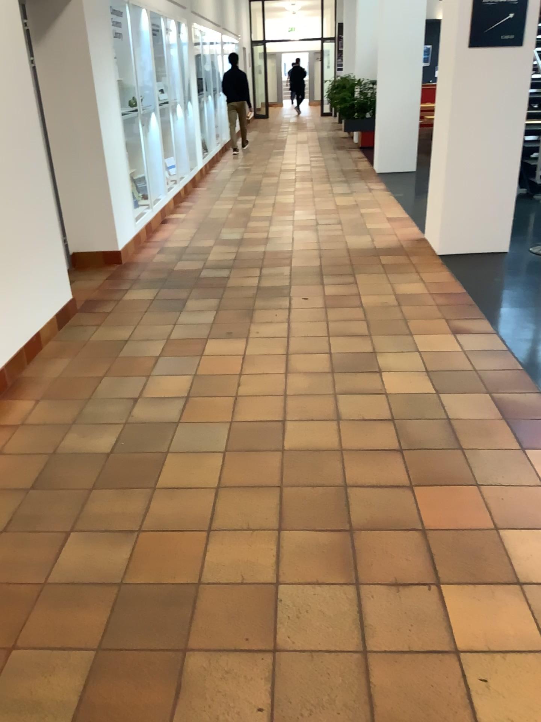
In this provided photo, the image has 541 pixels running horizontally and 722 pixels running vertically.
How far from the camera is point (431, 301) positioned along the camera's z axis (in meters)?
4.19

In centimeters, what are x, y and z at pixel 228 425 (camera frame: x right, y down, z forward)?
(-19, 34, 281)

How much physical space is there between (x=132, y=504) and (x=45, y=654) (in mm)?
662

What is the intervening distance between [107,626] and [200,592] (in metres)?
0.29

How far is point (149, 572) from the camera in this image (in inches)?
77.8

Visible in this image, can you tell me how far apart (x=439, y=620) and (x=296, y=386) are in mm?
1544

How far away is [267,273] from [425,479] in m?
2.78

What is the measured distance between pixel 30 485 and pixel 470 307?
299 cm

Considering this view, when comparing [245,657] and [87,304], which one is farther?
[87,304]

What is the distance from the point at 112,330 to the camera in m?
3.95

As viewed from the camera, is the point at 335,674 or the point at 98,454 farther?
the point at 98,454

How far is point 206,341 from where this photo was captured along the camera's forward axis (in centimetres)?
371

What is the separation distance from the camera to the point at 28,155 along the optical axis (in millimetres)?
3463

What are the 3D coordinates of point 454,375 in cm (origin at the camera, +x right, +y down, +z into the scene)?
(97, 12, 318)

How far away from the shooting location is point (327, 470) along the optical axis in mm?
2459

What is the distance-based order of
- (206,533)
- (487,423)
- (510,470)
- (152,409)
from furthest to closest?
(152,409), (487,423), (510,470), (206,533)

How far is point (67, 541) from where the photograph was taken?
83.7 inches

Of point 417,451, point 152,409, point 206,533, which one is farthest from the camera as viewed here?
point 152,409

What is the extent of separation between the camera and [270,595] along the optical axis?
6.12 feet

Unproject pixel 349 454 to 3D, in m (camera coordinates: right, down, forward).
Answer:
(0.34, 0.43, 2.56)

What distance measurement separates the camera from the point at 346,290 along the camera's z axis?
4.44m

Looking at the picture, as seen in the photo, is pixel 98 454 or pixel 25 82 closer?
pixel 98 454

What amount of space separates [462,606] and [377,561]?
295 millimetres
